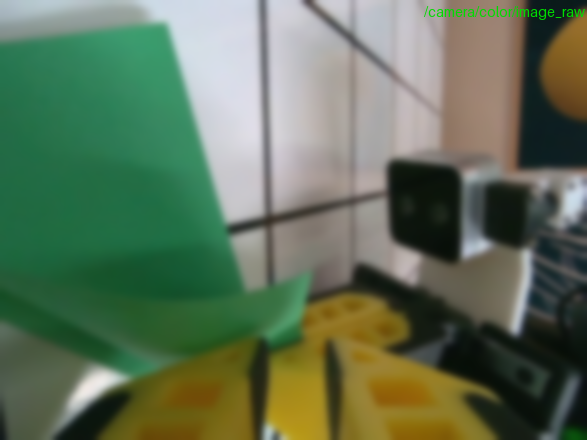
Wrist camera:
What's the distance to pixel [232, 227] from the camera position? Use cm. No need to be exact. Seen from the camera, pixel [232, 227] lies at a depth of 13 centimetres.
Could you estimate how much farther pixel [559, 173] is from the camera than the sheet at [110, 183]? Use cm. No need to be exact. The camera's distance to pixel [559, 173] is greater than its distance to the sheet at [110, 183] by 6 centimetres.
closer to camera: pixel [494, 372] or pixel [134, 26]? Of pixel [134, 26] and pixel [494, 372], the one nearer the lens is pixel [134, 26].
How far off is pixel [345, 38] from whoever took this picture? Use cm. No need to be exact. The distance between the lens and pixel [345, 38] is 21 centimetres.
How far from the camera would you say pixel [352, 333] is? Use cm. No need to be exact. The distance from the camera to pixel [352, 333] is 13 centimetres.
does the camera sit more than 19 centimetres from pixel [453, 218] no
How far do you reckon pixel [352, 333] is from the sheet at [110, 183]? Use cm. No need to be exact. distance from pixel [352, 333] to the sheet at [110, 183] is roughly 9 centimetres
